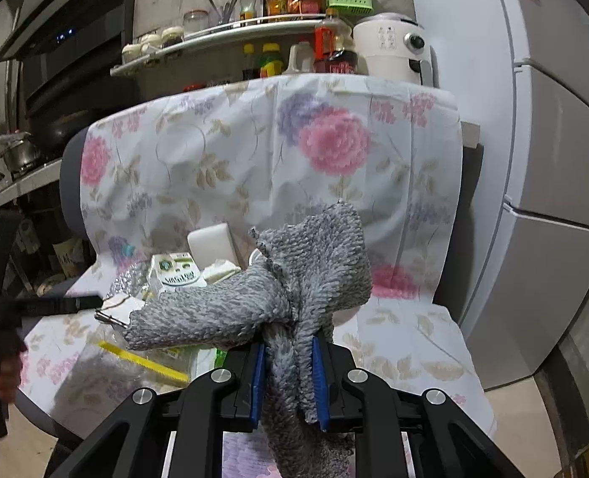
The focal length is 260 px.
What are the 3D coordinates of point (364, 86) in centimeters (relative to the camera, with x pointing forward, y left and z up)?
(35.8, -11.3, 24.9)

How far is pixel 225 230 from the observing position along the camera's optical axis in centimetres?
41.5

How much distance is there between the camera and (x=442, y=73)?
1.712ft

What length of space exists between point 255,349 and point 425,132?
15.43 inches

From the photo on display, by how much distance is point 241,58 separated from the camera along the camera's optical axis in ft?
2.32

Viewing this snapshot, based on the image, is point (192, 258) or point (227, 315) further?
point (192, 258)

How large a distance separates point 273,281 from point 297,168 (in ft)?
1.00

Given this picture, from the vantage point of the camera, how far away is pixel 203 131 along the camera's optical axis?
0.38 meters

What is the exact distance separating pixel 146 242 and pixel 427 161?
1.671 feet

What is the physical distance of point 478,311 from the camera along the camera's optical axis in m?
0.43

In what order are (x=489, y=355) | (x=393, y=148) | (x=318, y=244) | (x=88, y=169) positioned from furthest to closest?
1. (x=489, y=355)
2. (x=88, y=169)
3. (x=393, y=148)
4. (x=318, y=244)

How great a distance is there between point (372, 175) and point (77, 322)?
22.33 inches

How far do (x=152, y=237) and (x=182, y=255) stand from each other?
0.10 metres

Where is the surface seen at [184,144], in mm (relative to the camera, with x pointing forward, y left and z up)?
(384, 180, 161)

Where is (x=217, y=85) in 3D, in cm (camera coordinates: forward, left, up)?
(72.8, 24.7, 51.8)

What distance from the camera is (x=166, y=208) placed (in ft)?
1.35

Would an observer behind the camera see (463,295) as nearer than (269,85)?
No

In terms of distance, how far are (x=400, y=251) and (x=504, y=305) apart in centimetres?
30.2

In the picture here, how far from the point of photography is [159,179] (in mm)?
397

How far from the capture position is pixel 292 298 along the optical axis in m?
0.11

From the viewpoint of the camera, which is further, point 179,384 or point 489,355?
point 489,355

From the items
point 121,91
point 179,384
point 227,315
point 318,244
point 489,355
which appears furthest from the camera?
point 121,91

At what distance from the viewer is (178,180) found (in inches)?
15.62
